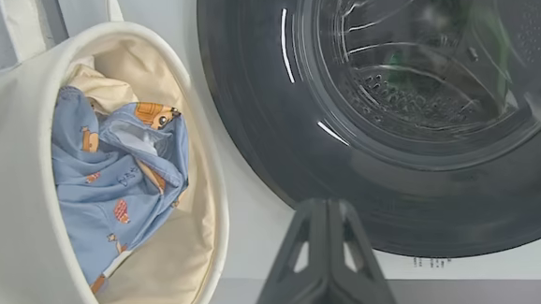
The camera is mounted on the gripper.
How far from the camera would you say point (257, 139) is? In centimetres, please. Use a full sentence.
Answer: Looking through the camera, point (257, 139) is about 51.6 centimetres away.
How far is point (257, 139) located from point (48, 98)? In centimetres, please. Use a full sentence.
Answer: In the real scene, point (257, 139) and point (48, 98) are separated by 23.4 centimetres, point to point.
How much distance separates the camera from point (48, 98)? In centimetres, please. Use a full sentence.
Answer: The range from the camera to point (48, 98) is 32.3 centimetres.
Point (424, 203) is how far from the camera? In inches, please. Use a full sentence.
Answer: Along the camera's viewing axis, point (424, 203) is 19.2 inches out.
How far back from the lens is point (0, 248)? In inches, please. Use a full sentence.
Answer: Along the camera's viewing axis, point (0, 248) is 14.4 inches out.
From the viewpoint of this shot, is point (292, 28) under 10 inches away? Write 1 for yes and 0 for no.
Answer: 0
